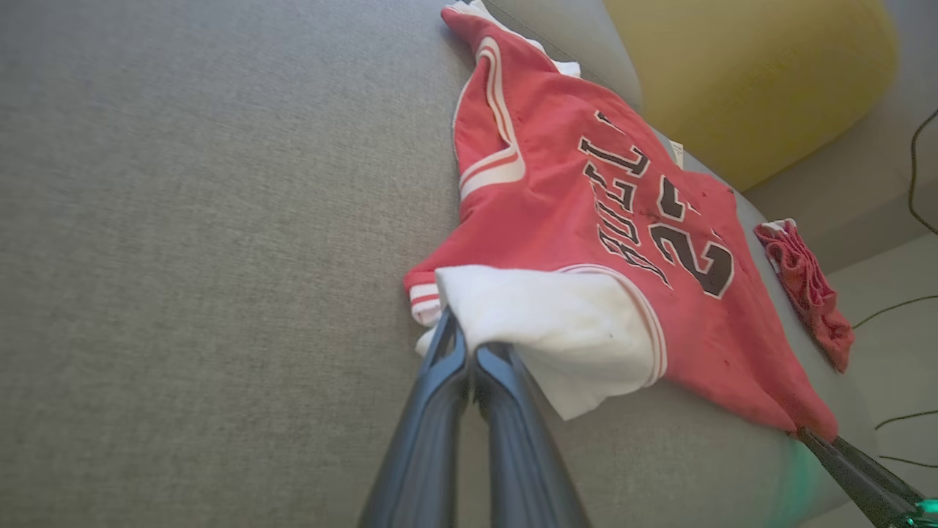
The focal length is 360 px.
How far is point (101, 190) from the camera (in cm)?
11.3
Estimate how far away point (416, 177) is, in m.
0.185
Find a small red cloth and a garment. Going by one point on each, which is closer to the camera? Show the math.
Small red cloth: pixel (812, 295), depth ≈ 41.3 cm
Garment: pixel (581, 200), depth ≈ 23.6 cm
Depths: 23.6 < 41.3
Answer: garment
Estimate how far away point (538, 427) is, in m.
0.067
